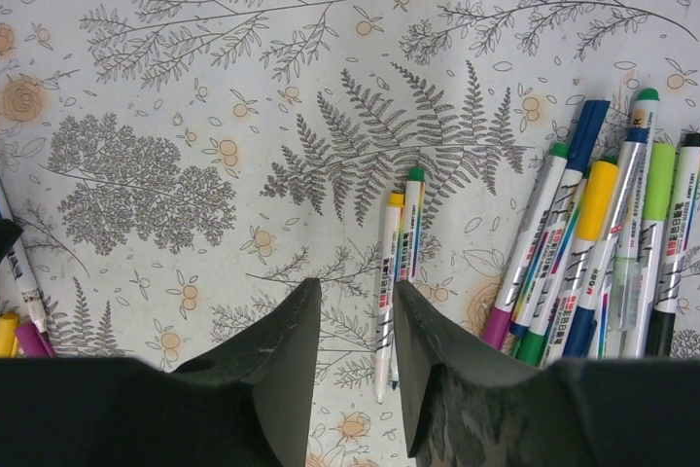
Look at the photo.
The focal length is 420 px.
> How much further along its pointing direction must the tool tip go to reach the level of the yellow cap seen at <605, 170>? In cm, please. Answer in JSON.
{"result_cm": 8.6}
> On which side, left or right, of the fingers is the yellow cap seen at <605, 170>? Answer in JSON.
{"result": "right"}
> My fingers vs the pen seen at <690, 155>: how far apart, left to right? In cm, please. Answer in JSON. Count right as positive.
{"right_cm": 18.0}
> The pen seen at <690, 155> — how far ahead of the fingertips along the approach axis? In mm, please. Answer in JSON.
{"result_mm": 97}
